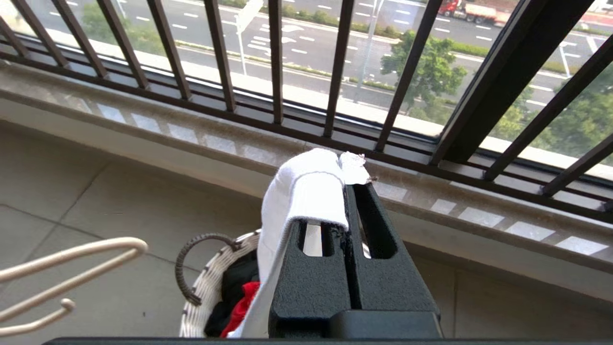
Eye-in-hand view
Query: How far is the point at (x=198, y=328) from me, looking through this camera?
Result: 56.2 cm
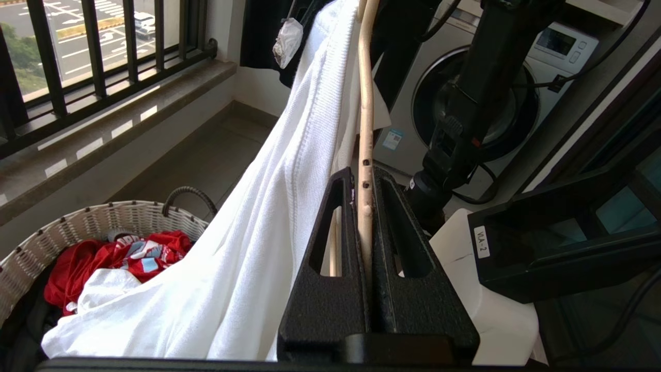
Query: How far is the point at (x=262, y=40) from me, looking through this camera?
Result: 104.2 cm
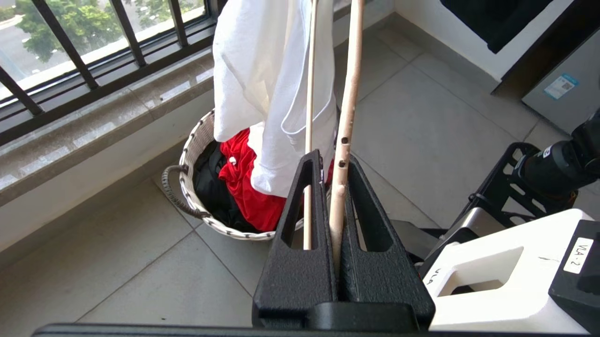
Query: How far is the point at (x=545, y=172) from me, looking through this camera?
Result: 55.5 cm
